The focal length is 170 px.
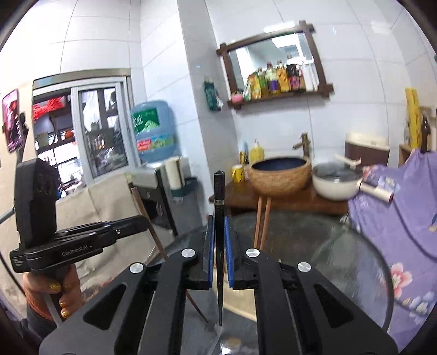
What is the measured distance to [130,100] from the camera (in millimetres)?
1072

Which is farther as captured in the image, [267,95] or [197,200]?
[197,200]

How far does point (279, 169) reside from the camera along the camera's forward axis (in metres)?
1.054

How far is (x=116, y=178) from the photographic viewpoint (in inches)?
40.38

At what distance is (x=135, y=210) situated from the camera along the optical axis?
113.0 cm

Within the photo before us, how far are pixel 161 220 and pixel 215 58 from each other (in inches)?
50.81

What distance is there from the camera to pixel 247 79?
3.394 ft

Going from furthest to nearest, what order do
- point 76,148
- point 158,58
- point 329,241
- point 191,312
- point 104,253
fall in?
1. point 158,58
2. point 104,253
3. point 76,148
4. point 329,241
5. point 191,312

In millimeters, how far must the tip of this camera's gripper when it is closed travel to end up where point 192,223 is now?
1100

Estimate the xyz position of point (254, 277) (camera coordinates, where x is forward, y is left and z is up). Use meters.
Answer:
(0.066, -0.016, -0.047)

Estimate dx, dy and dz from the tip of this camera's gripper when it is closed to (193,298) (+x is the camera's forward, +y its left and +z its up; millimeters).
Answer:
(233, 67, -294)

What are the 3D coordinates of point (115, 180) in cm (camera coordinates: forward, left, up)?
(101.6, 71.6, -2.6)

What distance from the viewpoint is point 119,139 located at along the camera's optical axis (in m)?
1.086

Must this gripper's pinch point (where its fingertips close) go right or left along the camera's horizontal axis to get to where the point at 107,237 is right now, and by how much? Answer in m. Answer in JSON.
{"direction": "left", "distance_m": 0.102}

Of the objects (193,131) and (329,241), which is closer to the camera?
(329,241)

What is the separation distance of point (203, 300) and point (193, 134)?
0.909 m

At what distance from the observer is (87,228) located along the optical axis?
5.99 inches

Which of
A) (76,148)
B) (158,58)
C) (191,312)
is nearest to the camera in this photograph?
(191,312)

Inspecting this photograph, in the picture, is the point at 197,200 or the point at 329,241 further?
the point at 197,200

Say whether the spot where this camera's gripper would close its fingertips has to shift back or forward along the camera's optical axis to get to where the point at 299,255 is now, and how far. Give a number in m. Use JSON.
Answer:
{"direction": "forward", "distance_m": 0.309}

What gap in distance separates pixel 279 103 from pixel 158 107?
2.654 feet

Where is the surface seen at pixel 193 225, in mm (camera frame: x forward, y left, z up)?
(1180, 181, -359)

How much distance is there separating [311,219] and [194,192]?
808 millimetres

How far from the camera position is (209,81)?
104.1 cm

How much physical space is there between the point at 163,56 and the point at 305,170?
1196 millimetres

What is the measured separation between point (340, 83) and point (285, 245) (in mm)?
1034

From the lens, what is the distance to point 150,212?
1137 mm
